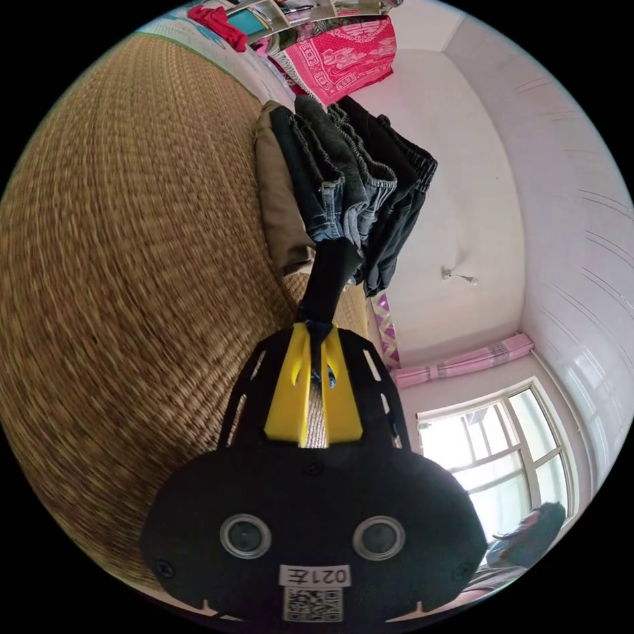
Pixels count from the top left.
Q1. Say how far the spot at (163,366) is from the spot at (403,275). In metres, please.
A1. 2.92 m

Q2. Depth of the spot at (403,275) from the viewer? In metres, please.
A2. 2.59 m

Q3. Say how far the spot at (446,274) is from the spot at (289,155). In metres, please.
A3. 2.87 m

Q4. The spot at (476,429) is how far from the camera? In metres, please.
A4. 1.98 m

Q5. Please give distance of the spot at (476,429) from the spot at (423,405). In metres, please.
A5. 1.03 m

